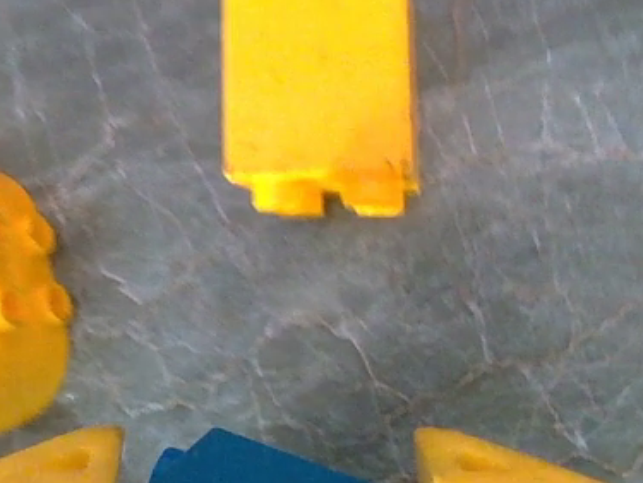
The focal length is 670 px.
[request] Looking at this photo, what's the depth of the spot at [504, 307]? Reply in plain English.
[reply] It's roughly 13.5 cm from the lens.
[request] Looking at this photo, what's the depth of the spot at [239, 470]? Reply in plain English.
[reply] It's roughly 9.4 cm from the lens.
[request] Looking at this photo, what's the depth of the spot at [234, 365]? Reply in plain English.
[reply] It's roughly 14.5 cm from the lens.
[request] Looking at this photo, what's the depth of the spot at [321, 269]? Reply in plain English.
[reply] It's roughly 14.2 cm from the lens.
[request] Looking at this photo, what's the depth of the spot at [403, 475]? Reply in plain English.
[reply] It's roughly 13.7 cm from the lens.
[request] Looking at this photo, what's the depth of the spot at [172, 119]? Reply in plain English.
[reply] It's roughly 15.0 cm from the lens.
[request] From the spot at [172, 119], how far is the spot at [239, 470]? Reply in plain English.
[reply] I get 8.5 cm.
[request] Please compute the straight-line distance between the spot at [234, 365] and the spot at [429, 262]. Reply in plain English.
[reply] Around 4.7 cm.
